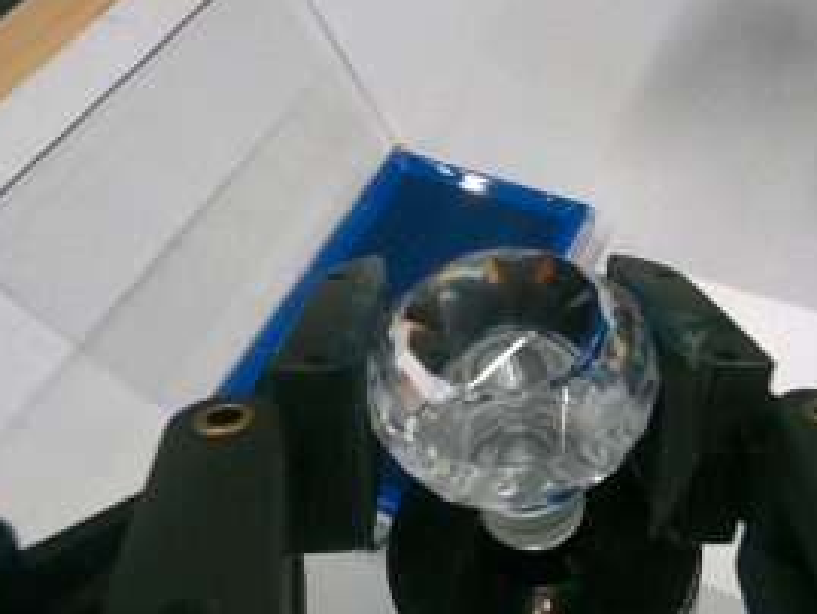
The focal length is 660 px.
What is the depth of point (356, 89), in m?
0.250
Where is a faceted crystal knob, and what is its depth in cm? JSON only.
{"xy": [511, 369], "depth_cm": 9.2}
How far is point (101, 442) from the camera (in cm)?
23.0
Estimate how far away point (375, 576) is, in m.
0.197
